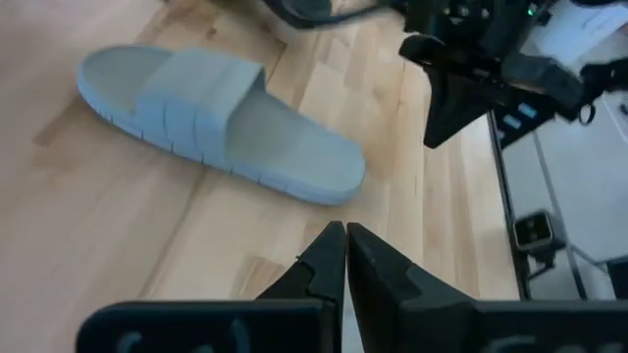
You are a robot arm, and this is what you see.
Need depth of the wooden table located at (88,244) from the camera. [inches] roughly 8.4 in
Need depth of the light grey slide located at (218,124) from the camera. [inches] roughly 9.9 in
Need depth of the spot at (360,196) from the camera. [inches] roughly 13.6 in
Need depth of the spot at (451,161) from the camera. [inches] roughly 17.9 in
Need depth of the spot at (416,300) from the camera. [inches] roughly 2.2 in
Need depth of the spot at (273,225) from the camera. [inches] roughly 11.1 in
